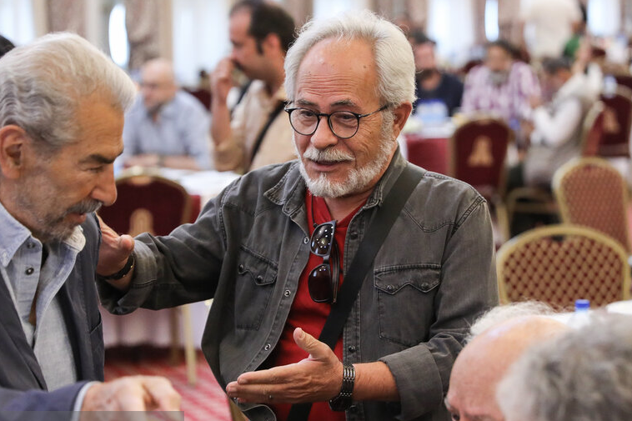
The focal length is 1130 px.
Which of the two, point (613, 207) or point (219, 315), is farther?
point (613, 207)

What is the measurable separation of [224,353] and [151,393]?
2.84ft

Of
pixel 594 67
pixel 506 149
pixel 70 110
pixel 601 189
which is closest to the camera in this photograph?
pixel 70 110

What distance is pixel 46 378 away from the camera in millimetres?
1704

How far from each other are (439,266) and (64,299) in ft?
2.22

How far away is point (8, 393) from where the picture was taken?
140 cm

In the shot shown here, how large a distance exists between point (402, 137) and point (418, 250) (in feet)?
18.3

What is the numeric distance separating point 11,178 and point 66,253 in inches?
6.6

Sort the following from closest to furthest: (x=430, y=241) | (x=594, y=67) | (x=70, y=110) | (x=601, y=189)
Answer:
(x=70, y=110), (x=430, y=241), (x=601, y=189), (x=594, y=67)

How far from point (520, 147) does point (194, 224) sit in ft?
24.1

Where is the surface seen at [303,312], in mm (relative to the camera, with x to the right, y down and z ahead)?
(-22, 187, 2072)

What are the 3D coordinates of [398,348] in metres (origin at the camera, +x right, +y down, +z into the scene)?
(0.15, 0.25, 2.00)

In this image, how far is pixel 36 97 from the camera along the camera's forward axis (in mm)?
1537

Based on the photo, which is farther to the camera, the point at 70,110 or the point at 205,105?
the point at 205,105

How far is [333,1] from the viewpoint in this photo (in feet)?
48.7

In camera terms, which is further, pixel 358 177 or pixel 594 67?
pixel 594 67

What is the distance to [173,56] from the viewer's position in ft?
41.8

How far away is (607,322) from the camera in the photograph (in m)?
1.25

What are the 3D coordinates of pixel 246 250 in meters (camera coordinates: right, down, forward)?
(-0.13, 0.08, 2.15)

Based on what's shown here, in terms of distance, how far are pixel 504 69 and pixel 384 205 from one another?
7981 mm

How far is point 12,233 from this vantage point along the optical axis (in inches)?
62.9

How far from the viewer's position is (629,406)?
1.15m

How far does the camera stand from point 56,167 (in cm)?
158
